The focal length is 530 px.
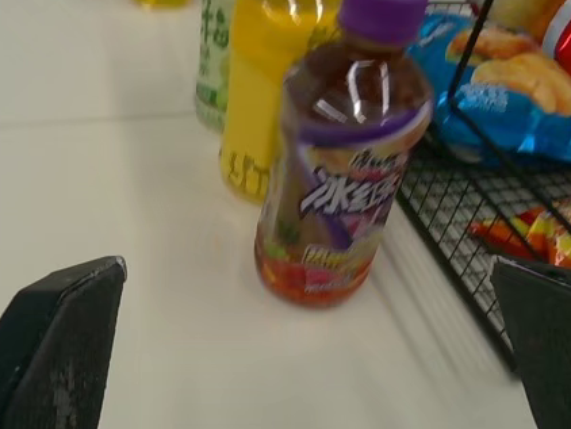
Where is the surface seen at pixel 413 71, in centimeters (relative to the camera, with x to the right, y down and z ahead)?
(4.7, -5.3, 20.0)

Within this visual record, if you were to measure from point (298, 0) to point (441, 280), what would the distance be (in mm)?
164

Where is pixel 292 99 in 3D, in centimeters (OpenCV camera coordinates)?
(0.3, -4.3, 20.2)

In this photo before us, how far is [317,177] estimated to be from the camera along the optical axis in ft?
0.680

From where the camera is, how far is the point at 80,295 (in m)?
0.078

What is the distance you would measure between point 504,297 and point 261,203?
21.9 cm

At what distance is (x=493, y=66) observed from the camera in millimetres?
298

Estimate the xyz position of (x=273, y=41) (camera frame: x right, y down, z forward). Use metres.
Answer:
(-0.005, -0.078, 0.241)

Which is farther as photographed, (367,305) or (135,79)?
(135,79)

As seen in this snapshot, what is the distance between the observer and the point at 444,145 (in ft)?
0.959

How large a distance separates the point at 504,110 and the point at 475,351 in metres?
0.127

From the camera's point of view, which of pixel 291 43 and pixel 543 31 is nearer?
pixel 291 43

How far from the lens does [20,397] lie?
0.059 metres

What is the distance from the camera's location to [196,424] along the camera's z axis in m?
0.219

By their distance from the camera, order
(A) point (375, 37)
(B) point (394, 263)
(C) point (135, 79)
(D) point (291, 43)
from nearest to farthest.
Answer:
1. (A) point (375, 37)
2. (D) point (291, 43)
3. (B) point (394, 263)
4. (C) point (135, 79)

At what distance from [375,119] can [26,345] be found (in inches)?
5.91

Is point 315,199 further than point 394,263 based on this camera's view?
No

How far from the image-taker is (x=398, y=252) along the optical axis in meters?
0.307

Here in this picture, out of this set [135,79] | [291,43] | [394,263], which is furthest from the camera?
[135,79]

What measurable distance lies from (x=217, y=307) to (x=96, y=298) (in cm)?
17.8

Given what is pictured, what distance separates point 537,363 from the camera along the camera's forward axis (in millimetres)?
89

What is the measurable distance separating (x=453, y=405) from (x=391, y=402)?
0.029 m

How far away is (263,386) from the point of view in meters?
0.236
